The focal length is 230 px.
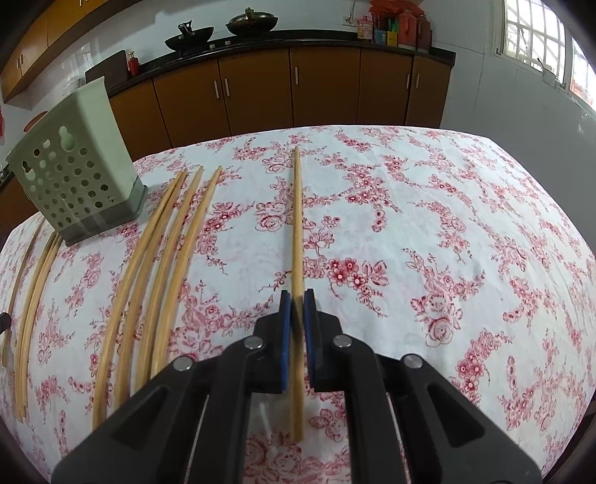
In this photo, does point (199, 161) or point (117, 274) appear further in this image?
point (199, 161)

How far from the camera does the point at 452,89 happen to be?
109.0 centimetres

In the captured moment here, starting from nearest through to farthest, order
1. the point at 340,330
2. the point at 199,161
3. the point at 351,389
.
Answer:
1. the point at 351,389
2. the point at 340,330
3. the point at 199,161

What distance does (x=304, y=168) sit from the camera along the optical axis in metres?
0.225

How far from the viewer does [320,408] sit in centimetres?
9.2

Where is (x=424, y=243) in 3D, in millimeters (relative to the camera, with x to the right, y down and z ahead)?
(97, 0, 156)

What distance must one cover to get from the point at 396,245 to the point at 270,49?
1.259 meters

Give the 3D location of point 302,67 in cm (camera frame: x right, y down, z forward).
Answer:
(2.8, -96.3, 98.0)

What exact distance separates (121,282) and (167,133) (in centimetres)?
132.3

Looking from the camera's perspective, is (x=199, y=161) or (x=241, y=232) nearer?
(x=241, y=232)

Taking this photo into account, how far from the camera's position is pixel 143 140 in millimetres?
1054

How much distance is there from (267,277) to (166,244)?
0.087 metres

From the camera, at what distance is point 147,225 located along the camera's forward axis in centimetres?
17.6

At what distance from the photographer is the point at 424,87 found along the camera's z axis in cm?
111.8

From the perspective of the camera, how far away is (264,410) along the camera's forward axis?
0.092 meters

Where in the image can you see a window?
[536,41]

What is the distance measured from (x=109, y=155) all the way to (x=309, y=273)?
199 millimetres

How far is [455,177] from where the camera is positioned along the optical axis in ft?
0.722
